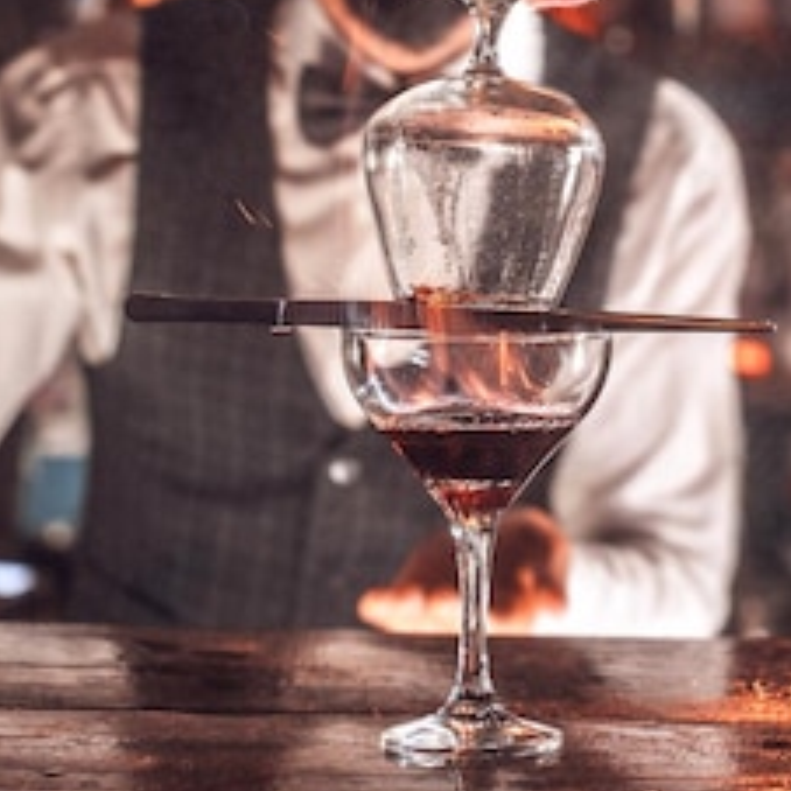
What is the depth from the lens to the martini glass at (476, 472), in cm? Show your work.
Edges: (478, 333), (467, 760)
Actual span parallel to the image plane: about 22.7 cm
Apparent span = sqrt((478 - 467)^2 + (760 - 333)^2) = 427 px
Focal length: about 2570 px
Distance from the camera = focal length * actual span / apparent span = 2570 * 22.7 / 427 = 136.6 cm
